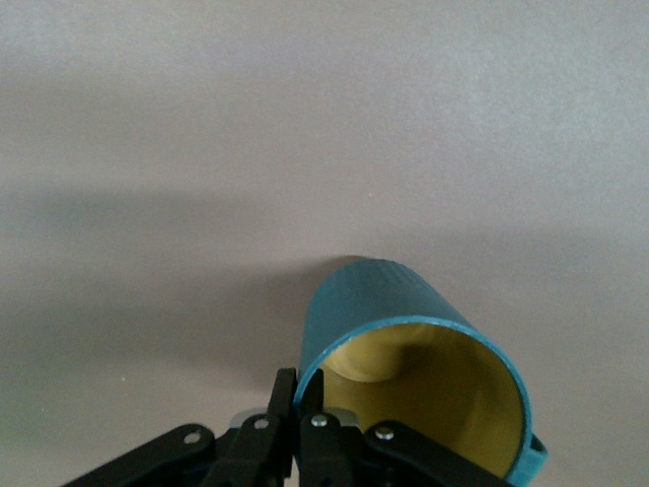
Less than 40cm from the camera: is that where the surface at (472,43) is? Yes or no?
yes

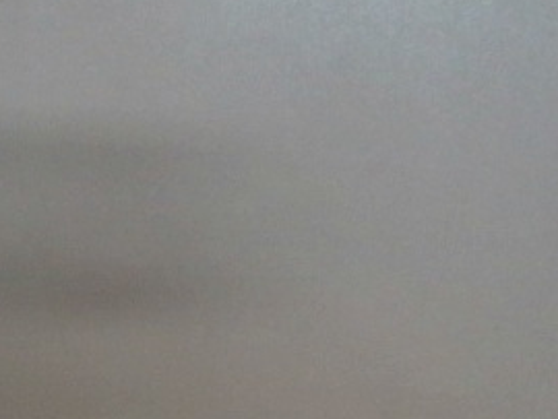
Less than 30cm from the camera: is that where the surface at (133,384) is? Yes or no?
no

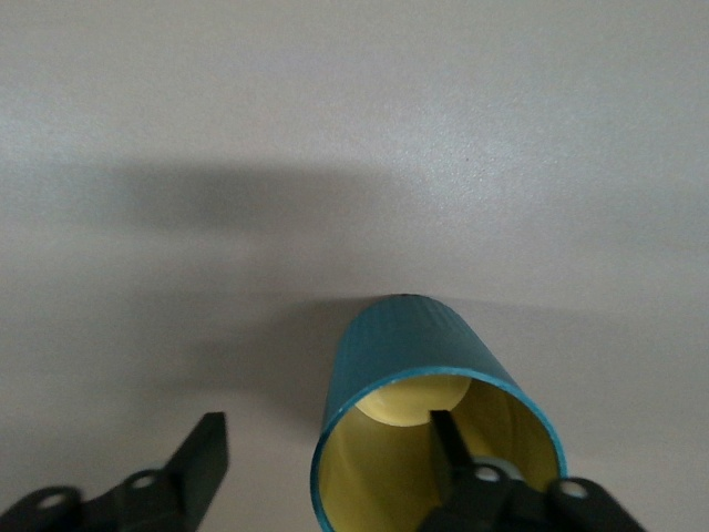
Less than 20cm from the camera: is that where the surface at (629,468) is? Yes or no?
no

